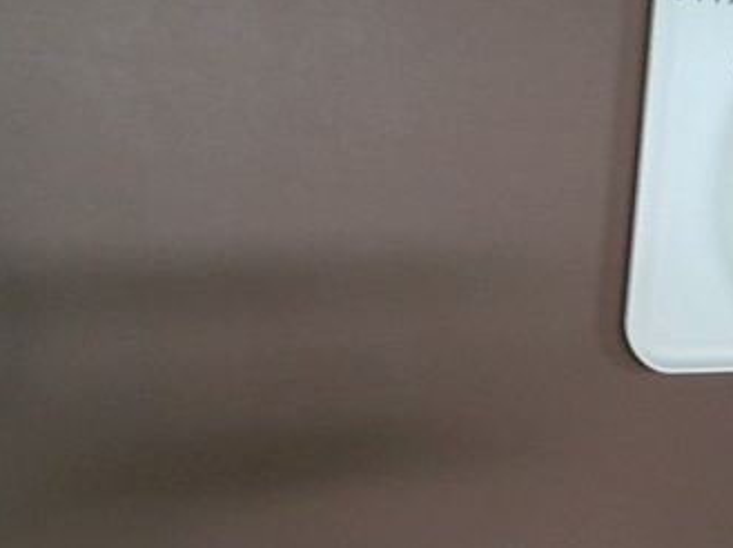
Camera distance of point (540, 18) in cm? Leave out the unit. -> 47.3
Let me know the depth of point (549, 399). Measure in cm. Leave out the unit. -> 50.7
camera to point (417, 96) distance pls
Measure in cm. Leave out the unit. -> 46.9
